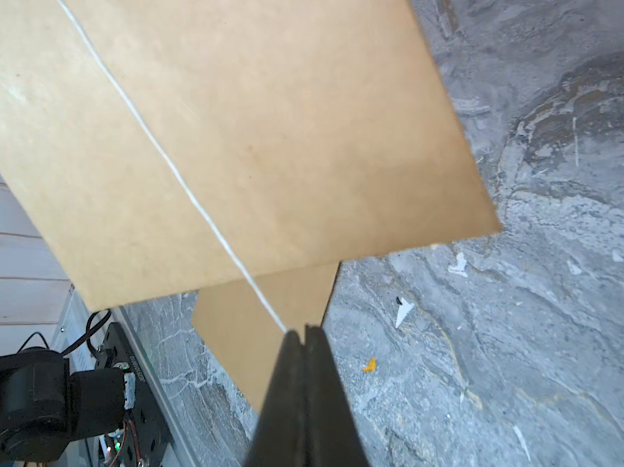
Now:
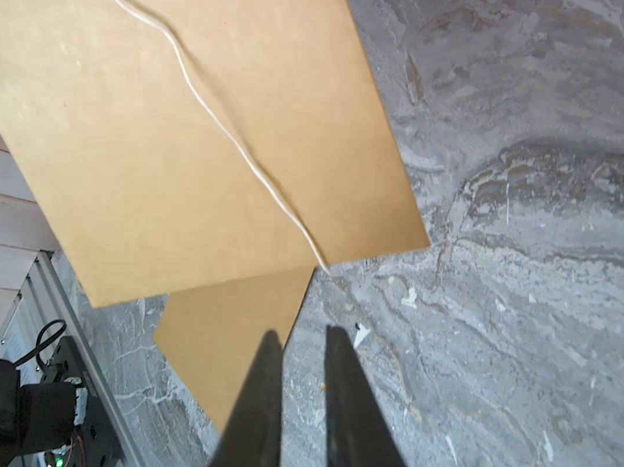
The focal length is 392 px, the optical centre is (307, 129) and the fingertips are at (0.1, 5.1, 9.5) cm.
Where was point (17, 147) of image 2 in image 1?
out of view
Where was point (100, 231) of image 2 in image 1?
[82, 225]
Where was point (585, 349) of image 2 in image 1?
out of view
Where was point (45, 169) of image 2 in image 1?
[13, 156]
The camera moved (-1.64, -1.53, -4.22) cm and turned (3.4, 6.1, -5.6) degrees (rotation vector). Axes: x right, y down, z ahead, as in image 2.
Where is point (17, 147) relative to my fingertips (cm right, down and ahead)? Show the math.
Match in image 1: out of view, so can't triangulate
Depth ≈ 17.7 cm
Right of the camera = (x - centre x) * depth / focal length = (17 - 307) * 17.7 / 392 = -13.1 cm
Down from the camera = (y - centre y) * depth / focal length = (147 - 129) * 17.7 / 392 = 0.8 cm
Offset = (right, down, depth) - fingertips = (-13.1, 0.8, 17.7) - (0.1, 5.1, 9.5) = (-13.2, -4.3, 8.2) cm
Between the fingers? no
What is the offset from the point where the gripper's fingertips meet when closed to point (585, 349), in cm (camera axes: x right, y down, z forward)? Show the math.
Match in image 1: out of view, so can't triangulate
Depth ≈ 22.2 cm
Right of the camera ≈ 15.8 cm
Down from the camera ≈ 11.7 cm
Offset = (right, down, depth) - fingertips = (15.8, 11.7, 22.2) - (0.1, 5.1, 9.5) = (15.7, 6.6, 12.7) cm
Between the fingers? no
